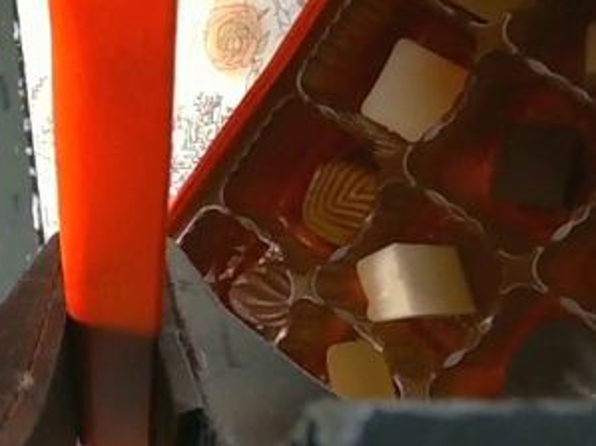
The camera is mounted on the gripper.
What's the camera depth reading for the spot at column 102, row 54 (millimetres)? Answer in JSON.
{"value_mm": 70}

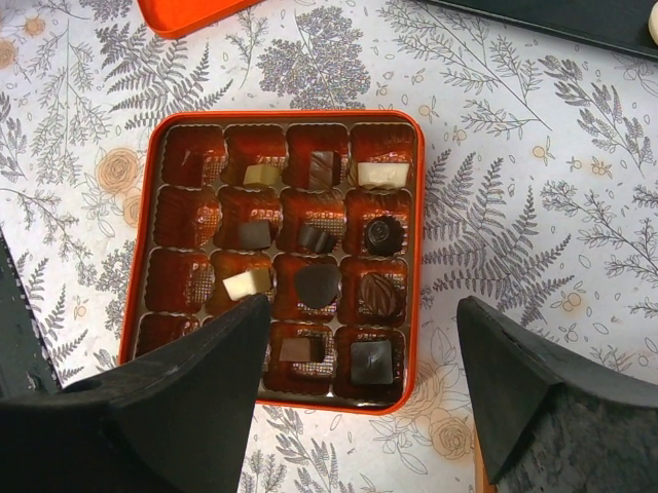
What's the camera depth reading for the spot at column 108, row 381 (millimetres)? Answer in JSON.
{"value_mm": 81}

